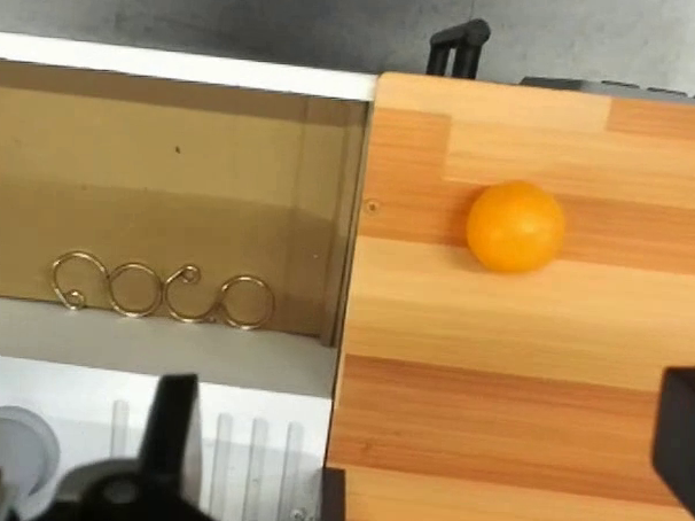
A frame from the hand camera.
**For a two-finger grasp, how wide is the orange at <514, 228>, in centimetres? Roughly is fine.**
5

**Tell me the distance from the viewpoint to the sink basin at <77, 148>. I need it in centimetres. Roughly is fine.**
51

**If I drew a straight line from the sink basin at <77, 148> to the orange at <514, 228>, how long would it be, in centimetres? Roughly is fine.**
26

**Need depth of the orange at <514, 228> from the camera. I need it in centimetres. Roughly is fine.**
41

